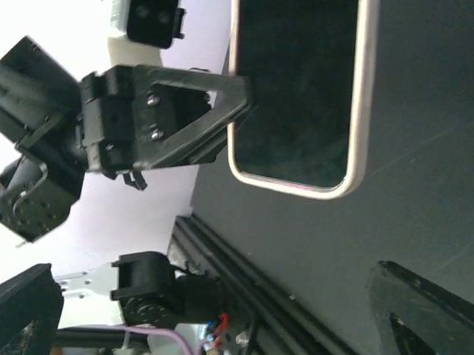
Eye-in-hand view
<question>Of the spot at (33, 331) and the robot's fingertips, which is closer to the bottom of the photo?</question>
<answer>The spot at (33, 331).</answer>
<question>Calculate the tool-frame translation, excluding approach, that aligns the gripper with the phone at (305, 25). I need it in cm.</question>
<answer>4.2 cm right, 6.3 cm up.</answer>
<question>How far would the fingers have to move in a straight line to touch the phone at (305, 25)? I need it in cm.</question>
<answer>12.2 cm.</answer>
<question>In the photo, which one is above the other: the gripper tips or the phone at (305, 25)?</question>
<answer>The phone at (305, 25).</answer>
